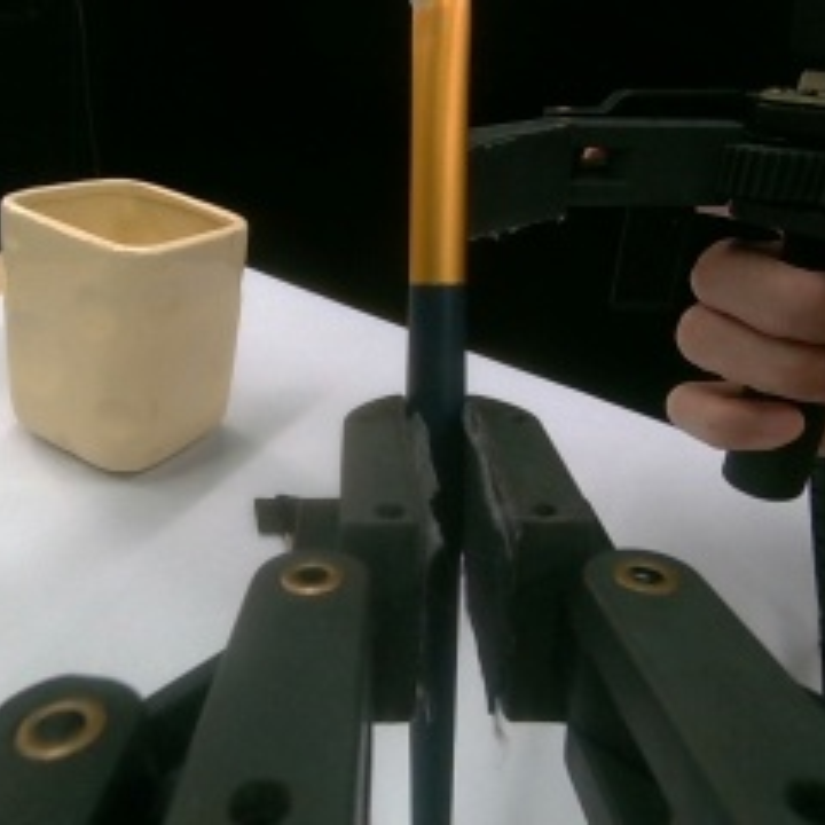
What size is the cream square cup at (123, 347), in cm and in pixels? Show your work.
Physical span ≈ 13.8 cm
Opposite edges: (123, 180), (123, 469)
Span in pixels = 469 − 180 = 289 px
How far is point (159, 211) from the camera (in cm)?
35.3
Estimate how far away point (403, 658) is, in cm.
7.4
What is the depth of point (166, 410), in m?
0.328
